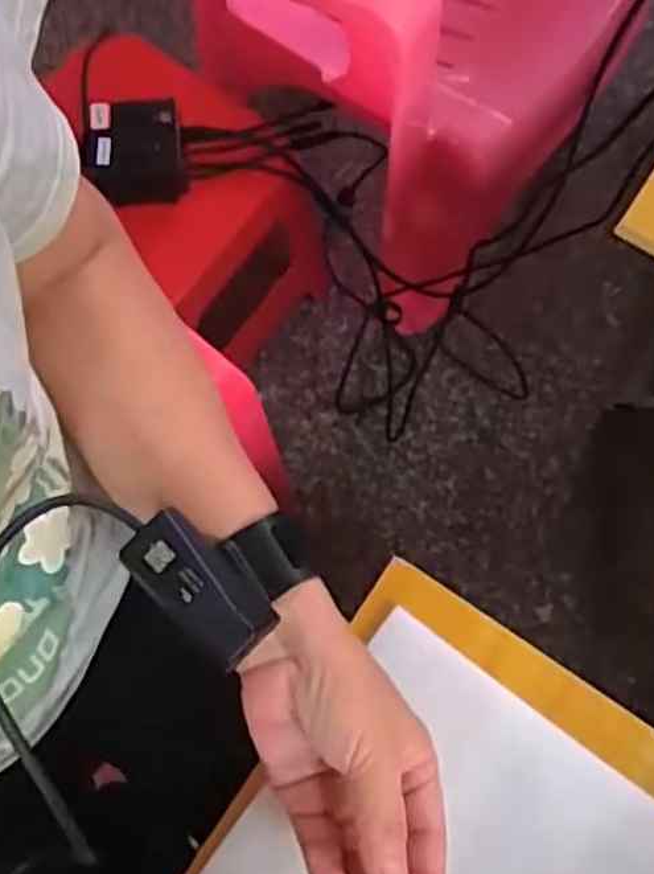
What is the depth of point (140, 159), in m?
0.788
